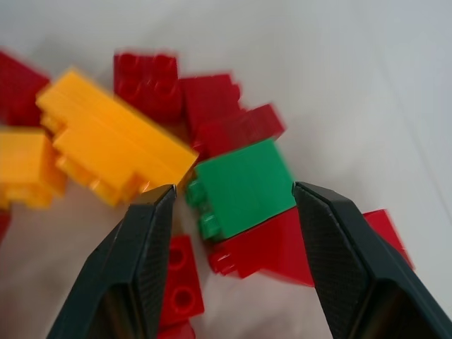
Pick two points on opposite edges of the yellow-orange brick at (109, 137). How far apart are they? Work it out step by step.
Physical size ≈ 3.7 cm
Opposite edges: (79, 182), (131, 107)
Size in pixels = √((131 − 79)² + (182 − 107)²) = 91 px
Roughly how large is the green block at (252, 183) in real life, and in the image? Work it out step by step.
Physical size ≈ 4.2 cm
Opposite edges: (197, 207), (287, 170)
Size in pixels = √((287 − 197)² + (207 − 170)²) = 97 px
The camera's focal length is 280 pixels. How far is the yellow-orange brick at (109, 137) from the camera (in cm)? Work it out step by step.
Distance = focal length × physical size ÷ size in pixels = 280 × 3.7 ÷ 91 = 11.4 cm
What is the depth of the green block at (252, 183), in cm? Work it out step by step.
Distance = focal length × physical size ÷ size in pixels = 280 × 4.2 ÷ 97 = 12.1 cm
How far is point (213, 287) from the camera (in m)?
0.120
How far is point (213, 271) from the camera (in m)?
0.117
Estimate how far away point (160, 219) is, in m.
0.076
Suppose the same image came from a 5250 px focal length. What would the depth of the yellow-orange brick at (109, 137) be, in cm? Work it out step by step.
Distance = focal length × physical size ÷ size in pixels = 5250 × 3.7 ÷ 91 = 213.5 cm
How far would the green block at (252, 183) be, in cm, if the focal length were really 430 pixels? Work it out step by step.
Distance = focal length × physical size ÷ size in pixels = 430 × 4.2 ÷ 97 = 18.6 cm
